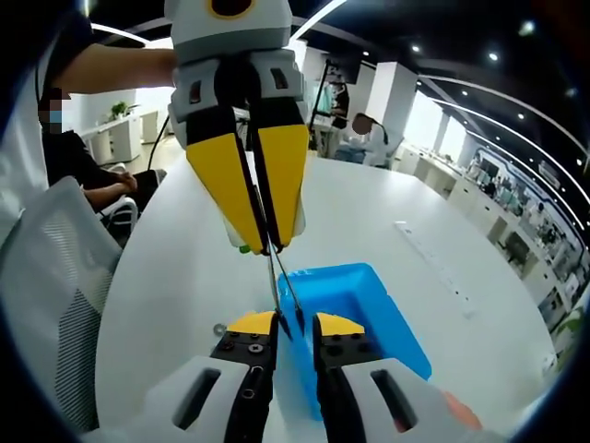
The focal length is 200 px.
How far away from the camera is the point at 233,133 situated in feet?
0.23

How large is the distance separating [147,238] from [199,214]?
0.367ft

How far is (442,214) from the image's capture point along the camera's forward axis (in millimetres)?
589

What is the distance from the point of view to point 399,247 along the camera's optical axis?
14.40 inches

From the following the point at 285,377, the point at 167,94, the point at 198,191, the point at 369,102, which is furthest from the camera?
the point at 369,102

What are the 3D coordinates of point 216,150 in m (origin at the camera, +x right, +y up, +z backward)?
(-0.032, 0.030, -0.069)

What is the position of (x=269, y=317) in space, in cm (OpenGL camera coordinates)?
(-1.4, -4.9, -9.6)

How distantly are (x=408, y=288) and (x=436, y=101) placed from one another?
550.4cm

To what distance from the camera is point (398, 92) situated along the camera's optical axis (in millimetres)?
2837

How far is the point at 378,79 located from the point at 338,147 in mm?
2506

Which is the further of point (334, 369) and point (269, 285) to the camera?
point (269, 285)

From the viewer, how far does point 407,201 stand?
589 mm

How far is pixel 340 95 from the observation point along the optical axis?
6.515ft

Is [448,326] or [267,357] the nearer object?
[267,357]

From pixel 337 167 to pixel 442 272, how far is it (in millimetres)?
522

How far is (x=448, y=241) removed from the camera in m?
0.44

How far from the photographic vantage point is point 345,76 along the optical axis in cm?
134.7

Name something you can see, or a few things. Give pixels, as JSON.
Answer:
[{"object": "tweezers", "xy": [273, 277]}]
